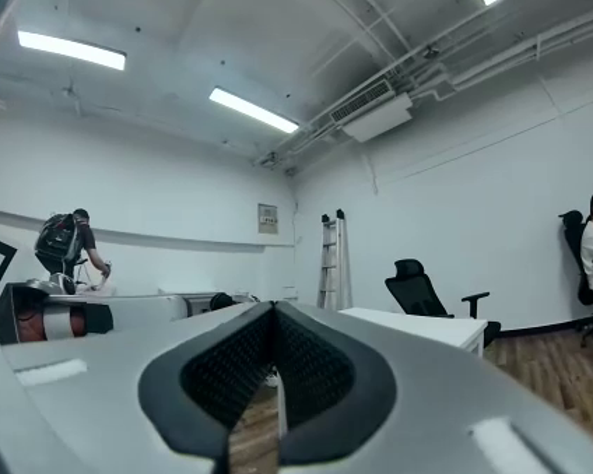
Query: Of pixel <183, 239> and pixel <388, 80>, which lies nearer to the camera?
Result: pixel <388, 80>
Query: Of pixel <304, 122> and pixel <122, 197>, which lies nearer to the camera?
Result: pixel <122, 197>
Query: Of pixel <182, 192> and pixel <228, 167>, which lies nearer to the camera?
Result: pixel <182, 192>
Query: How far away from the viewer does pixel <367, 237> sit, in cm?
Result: 295
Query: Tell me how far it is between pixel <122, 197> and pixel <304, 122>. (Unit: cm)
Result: 283
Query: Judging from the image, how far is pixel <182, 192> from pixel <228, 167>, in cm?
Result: 91
